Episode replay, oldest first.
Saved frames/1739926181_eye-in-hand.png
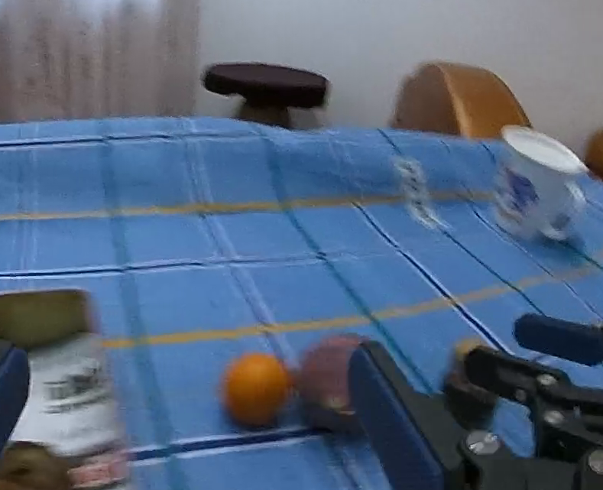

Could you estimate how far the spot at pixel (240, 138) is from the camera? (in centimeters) 44.3
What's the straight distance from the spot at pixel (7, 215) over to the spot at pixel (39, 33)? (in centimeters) 114.8
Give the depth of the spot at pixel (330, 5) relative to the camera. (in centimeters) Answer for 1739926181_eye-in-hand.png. 231.2
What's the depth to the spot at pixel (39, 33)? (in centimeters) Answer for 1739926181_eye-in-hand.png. 114.4
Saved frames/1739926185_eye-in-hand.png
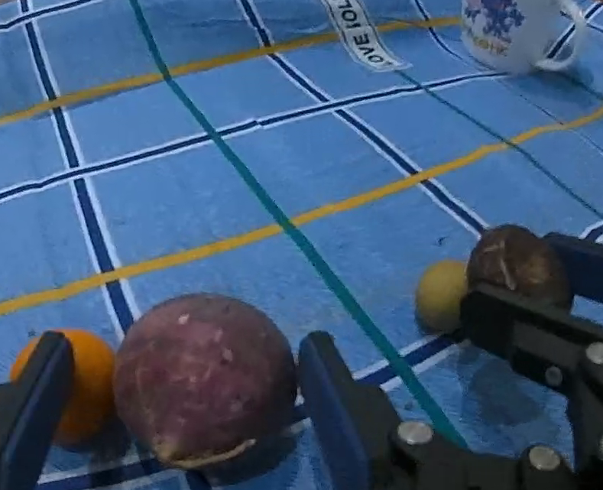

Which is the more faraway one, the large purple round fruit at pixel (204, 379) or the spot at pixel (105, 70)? spot at pixel (105, 70)
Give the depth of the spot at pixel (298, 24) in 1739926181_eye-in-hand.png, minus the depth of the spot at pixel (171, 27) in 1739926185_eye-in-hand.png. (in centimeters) 208.4
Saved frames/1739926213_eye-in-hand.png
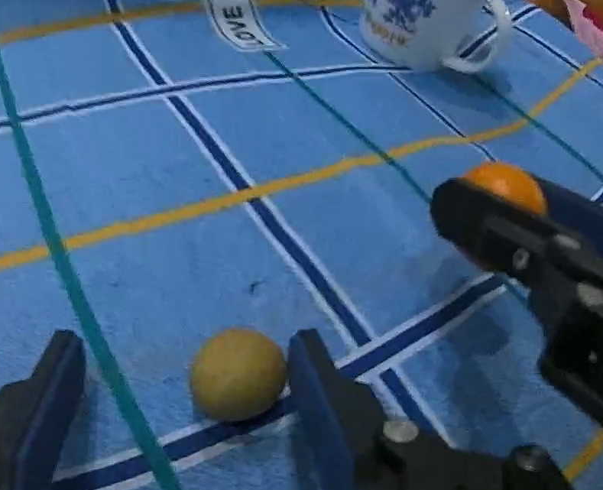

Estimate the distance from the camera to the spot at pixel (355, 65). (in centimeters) 28.9
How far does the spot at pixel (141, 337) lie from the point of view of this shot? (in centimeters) 13.3
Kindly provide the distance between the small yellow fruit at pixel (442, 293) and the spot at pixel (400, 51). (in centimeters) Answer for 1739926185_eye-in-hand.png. 25.3
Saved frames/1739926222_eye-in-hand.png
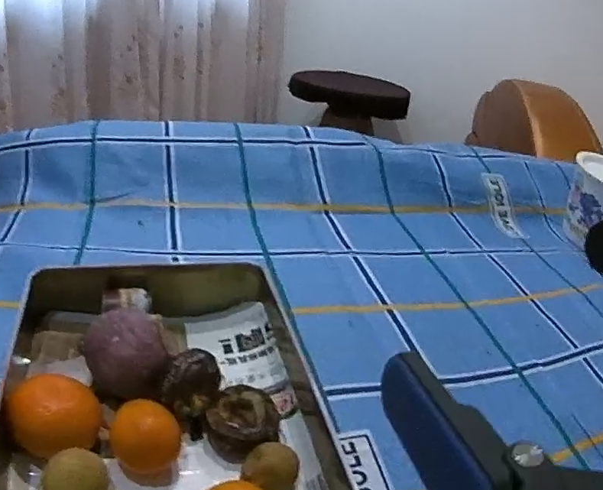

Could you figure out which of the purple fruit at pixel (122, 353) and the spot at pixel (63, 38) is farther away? spot at pixel (63, 38)
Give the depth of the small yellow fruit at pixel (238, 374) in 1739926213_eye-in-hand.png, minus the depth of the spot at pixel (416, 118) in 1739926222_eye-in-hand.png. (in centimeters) -245.9
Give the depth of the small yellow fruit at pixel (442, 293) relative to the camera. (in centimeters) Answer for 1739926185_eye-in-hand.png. 16.0
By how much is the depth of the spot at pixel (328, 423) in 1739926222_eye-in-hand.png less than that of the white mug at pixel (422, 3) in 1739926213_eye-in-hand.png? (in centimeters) 7.2
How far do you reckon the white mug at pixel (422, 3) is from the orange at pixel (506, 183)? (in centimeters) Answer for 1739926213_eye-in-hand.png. 19.0
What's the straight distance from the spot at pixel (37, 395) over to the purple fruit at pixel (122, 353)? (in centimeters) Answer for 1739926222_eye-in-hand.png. 4.8
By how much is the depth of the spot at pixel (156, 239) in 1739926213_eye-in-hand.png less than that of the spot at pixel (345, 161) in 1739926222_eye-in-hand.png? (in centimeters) 34.9
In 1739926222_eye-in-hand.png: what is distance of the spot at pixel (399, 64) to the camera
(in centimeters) 247.5
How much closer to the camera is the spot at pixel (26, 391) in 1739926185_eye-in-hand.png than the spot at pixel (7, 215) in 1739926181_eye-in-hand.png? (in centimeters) 25.4
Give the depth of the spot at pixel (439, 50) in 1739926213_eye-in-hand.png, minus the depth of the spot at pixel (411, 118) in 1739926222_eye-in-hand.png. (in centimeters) -227.9
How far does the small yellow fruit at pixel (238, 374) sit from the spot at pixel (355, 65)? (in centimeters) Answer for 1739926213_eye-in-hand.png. 23.4
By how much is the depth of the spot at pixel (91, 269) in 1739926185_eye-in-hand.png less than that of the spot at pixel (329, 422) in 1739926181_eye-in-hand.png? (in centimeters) 3.9
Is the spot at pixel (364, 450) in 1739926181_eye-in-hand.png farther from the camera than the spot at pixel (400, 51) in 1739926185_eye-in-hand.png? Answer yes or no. No.
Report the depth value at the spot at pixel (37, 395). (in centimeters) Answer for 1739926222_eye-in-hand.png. 18.2
